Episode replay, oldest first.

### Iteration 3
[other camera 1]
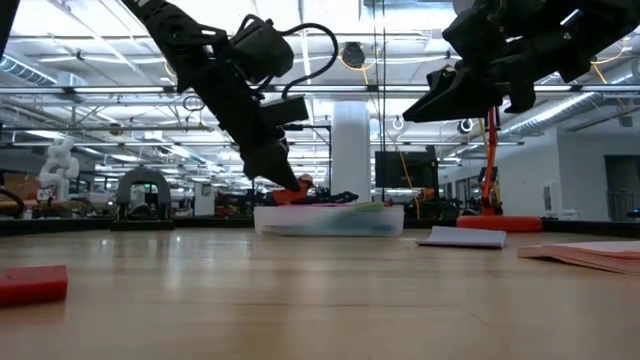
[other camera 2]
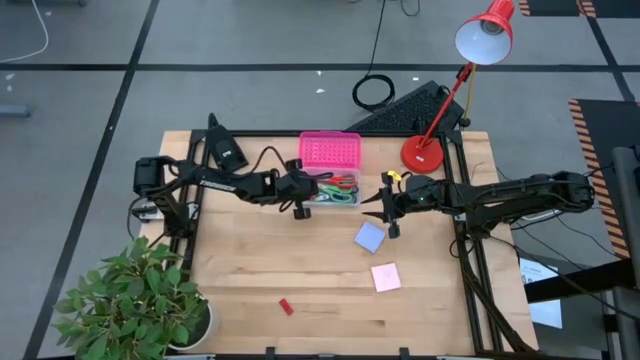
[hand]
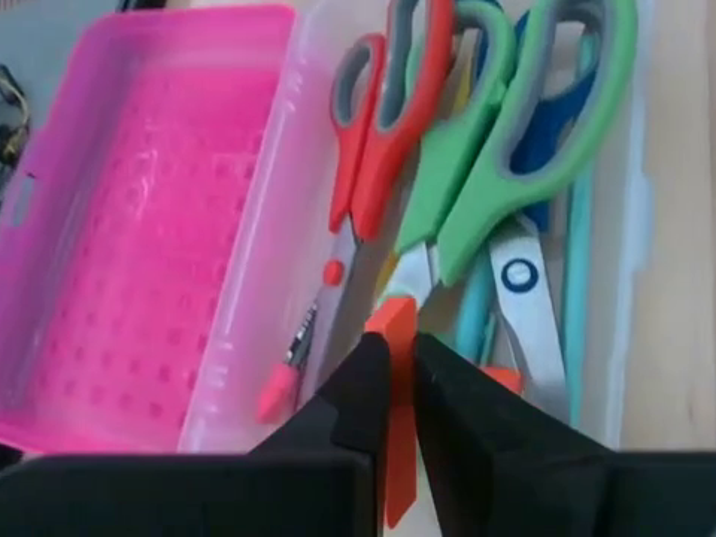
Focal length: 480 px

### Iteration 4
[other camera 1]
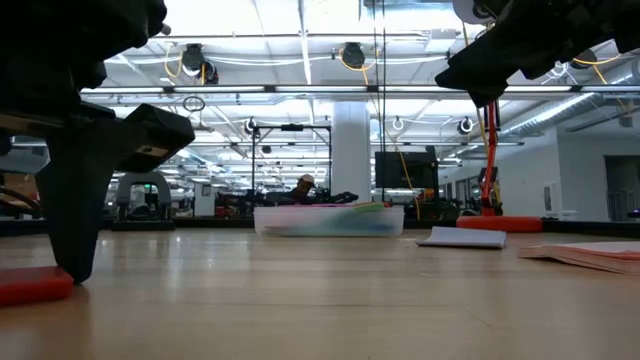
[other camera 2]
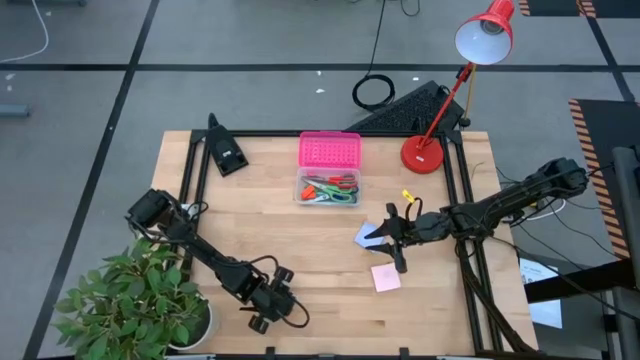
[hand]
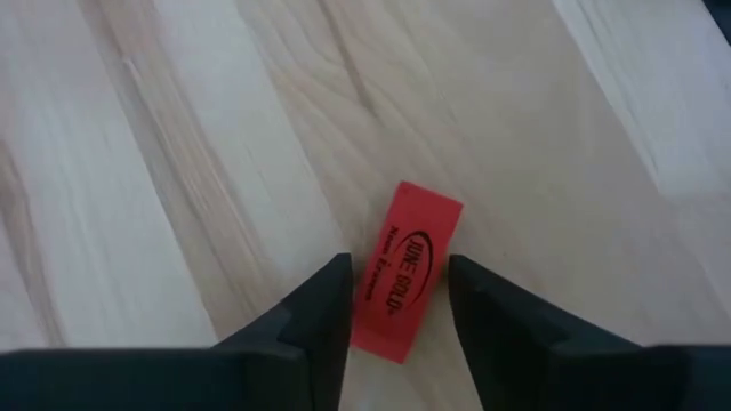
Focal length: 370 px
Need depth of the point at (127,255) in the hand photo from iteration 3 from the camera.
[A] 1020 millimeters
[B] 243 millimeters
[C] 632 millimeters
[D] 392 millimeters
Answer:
B
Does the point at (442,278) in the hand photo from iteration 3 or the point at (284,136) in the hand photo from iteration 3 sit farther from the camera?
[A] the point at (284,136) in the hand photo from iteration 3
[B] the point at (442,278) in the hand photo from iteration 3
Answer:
A
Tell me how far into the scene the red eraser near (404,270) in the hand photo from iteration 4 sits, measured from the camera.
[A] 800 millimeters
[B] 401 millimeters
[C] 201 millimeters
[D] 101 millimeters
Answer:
D
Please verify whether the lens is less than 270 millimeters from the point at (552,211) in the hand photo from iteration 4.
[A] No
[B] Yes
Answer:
B
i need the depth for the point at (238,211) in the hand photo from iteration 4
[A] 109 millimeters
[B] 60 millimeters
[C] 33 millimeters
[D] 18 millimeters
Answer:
A
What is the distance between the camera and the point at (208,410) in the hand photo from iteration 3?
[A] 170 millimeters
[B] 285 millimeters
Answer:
A
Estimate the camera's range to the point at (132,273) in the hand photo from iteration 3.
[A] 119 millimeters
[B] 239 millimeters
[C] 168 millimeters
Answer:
B
